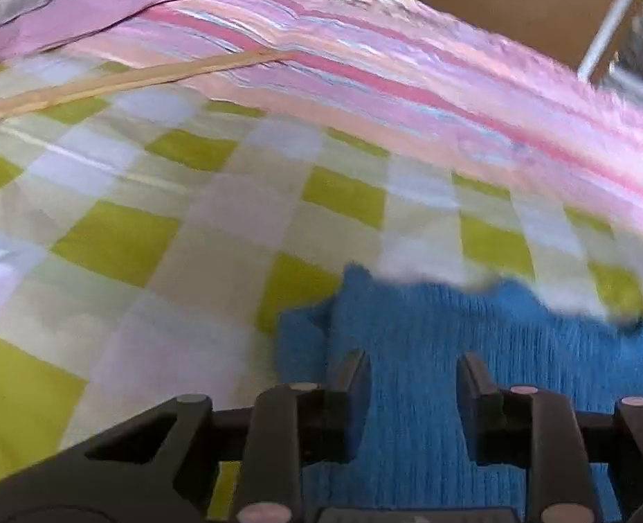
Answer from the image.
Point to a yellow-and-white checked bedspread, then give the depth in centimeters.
(100, 241), 25 cm
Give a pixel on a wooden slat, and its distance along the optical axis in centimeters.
(65, 95), 35 cm
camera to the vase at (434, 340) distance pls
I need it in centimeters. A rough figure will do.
Can't see any vase
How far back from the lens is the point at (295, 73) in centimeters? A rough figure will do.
52 cm
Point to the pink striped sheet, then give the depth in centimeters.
(480, 89), 65 cm
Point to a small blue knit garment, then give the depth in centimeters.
(432, 345), 24 cm
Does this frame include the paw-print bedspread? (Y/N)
N
